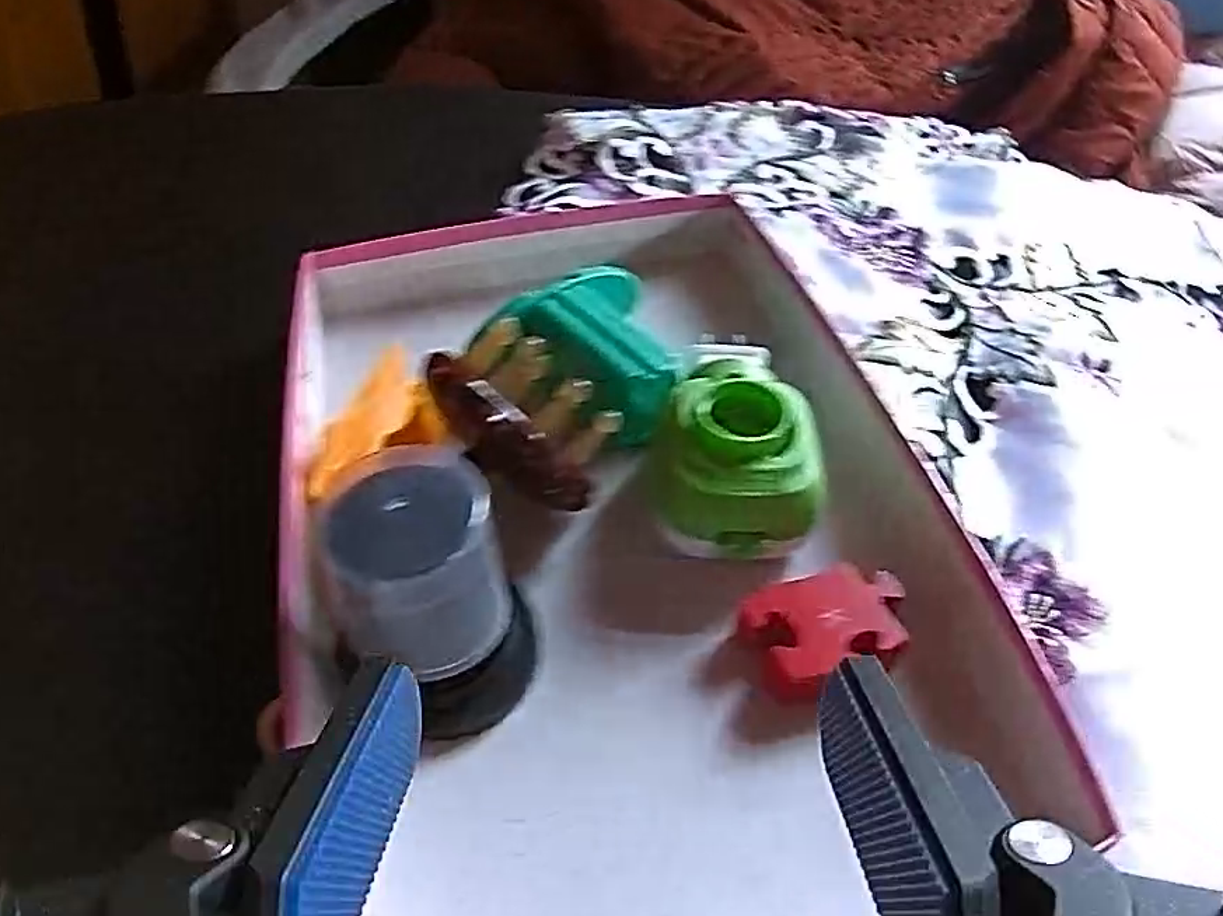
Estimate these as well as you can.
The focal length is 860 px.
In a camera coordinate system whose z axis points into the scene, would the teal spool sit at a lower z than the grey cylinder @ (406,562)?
No.
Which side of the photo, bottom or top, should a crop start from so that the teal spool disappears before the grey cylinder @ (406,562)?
Top.
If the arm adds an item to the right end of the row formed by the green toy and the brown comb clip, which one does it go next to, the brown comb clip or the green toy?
The green toy.
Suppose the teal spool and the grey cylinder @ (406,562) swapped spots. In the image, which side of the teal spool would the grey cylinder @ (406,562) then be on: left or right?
Right.
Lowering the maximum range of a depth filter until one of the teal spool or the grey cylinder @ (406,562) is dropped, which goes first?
The teal spool.
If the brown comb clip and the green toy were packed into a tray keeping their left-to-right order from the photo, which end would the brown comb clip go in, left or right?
Left.
